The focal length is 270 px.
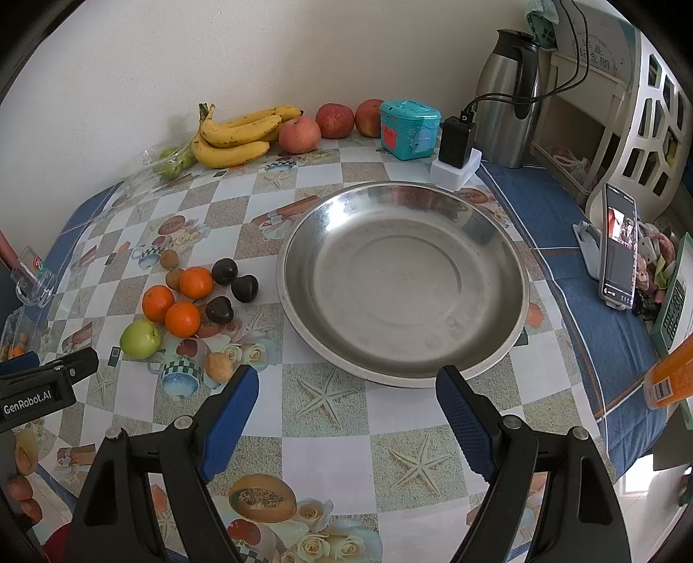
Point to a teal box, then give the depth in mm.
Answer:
(409,129), 329 mm

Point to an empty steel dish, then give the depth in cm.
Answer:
(403, 282), 25.2 cm

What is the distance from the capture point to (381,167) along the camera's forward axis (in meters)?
0.37

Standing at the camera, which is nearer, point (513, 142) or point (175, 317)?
point (175, 317)

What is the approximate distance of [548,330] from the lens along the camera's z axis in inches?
8.27

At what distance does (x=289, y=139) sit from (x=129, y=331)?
0.37 metres

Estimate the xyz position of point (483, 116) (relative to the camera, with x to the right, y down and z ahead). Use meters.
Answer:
(0.250, -0.329, 0.350)

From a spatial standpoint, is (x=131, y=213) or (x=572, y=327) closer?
(x=572, y=327)

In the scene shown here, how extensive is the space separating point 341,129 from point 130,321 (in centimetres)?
45.3

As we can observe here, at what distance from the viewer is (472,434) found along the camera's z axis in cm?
7.3

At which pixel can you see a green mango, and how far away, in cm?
(140, 339), 19.7 cm

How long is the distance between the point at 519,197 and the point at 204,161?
0.54 meters

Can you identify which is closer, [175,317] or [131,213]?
[175,317]

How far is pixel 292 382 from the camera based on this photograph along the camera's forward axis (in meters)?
0.20

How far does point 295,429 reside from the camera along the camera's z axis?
0.18 metres

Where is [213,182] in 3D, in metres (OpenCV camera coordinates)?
(-0.222, -0.195, 0.379)

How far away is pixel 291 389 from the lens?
20.1cm

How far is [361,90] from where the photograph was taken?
42.3 cm

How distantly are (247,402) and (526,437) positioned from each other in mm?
102

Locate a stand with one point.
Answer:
(588, 250)

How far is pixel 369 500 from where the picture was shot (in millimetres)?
148
